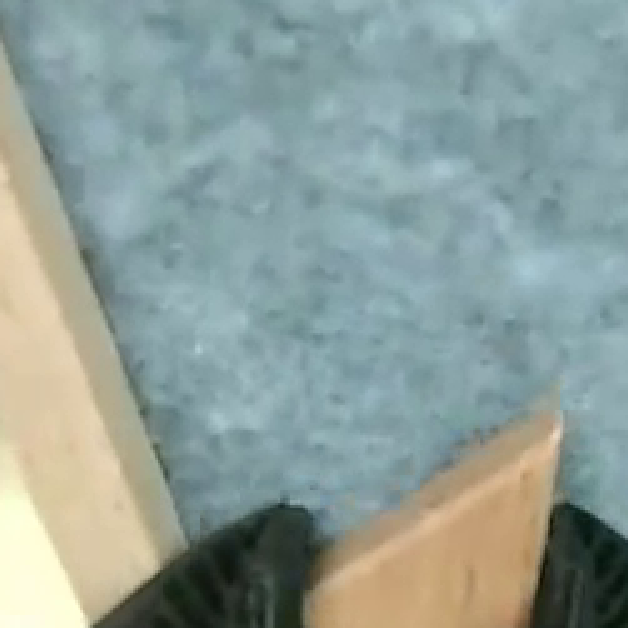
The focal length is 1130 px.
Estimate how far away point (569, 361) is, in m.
0.11
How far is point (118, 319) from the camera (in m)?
0.11
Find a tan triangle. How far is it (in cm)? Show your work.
Location: (419, 604)
Opposite edges: (319, 576), (531, 611)
Size in pixels = √((531 − 319)² + (611 − 576)²) = 215 px
Real size ≈ 2.1 cm
Distance from the camera = focal length × real size / size in pixels = 1130 × 2.1 / 215 = 11.0 cm
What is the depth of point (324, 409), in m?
0.11
